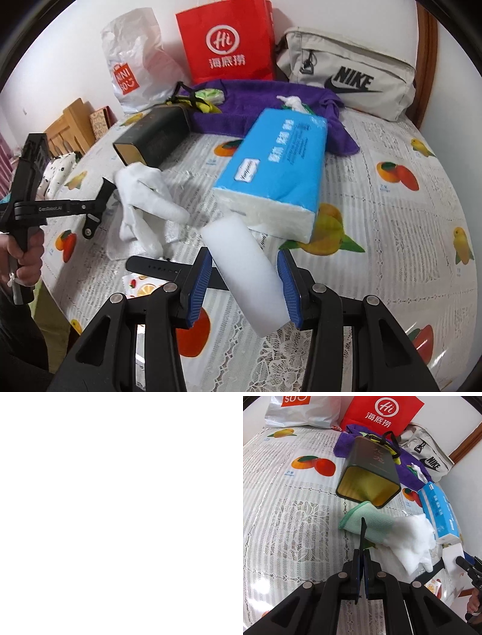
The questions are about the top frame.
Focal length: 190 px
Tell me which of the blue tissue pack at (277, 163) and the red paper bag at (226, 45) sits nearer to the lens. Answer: the blue tissue pack
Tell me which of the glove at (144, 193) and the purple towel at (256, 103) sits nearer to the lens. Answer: the glove
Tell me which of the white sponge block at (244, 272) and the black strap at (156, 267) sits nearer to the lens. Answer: the white sponge block
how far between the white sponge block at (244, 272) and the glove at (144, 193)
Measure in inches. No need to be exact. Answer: 5 in
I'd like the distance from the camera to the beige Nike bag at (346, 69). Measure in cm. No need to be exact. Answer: 28 cm
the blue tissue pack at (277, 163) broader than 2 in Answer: yes
